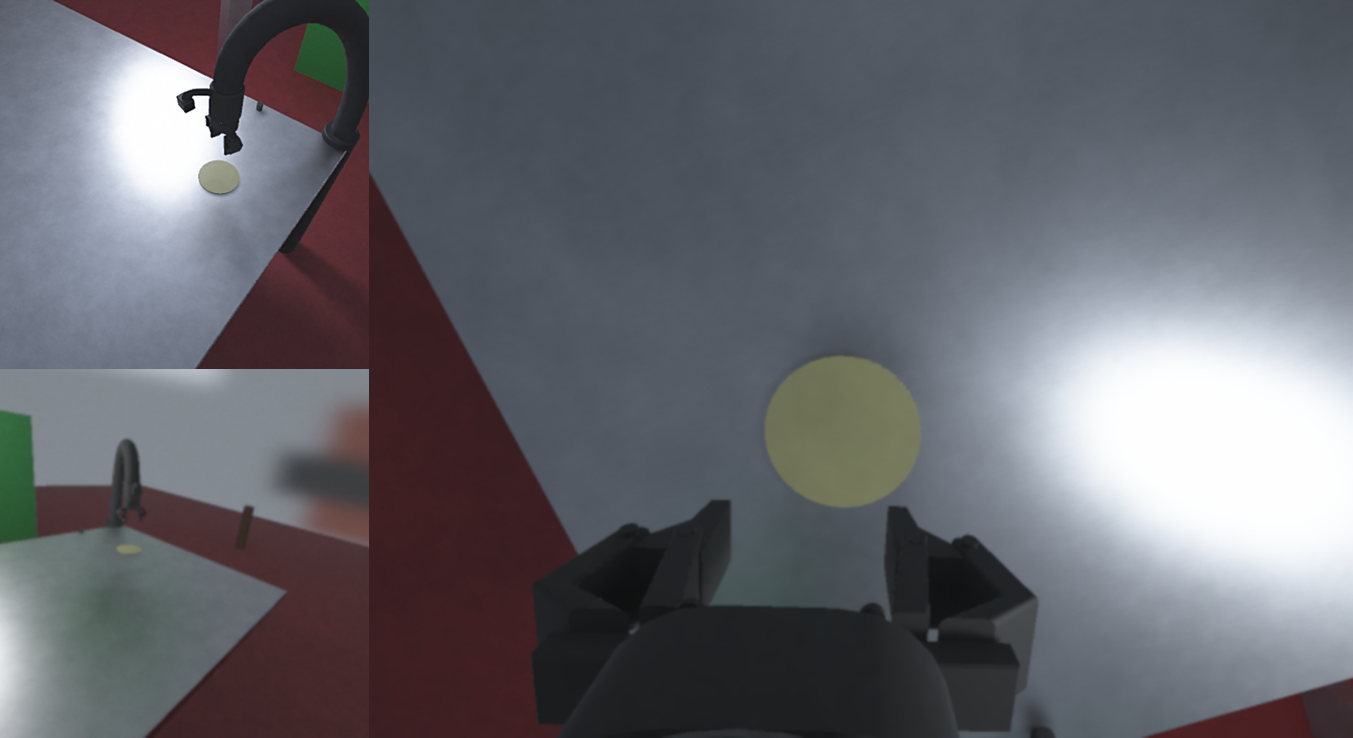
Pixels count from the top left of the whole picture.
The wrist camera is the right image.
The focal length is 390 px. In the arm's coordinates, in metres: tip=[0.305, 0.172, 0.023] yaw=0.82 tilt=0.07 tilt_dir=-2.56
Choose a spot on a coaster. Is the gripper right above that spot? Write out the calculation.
Coaster: pixel (843, 431)
Where the gripper would land: (840, 427)
Error right in the picture ≈ 0.001 m
Error up in the picture ≈ -0.003 m
Picture right, in the arm's axes = (cos(yaw), sin(yaw)) = (cos(0.82), sin(0.82)) = (0.682, 0.731)
Picture up, in the arm's axes = (-sin(yaw), cos(yaw)) = (-0.731, 0.682)
Move = error right · picture right + error up · picture up = 0.001 · (0.682, 0.731) + (-0.003) · (-0.731, 0.682) = (0.003, -0.001) m
Target = tip + move = (0.305, 0.172) + (0.003, -0.001) = (0.308, 0.171) m
Length of the move = √(0.003² + (-0.001)²) = 0.003 m
Lined up (within 0.02 m)? 0.003 < 0.02, so yes
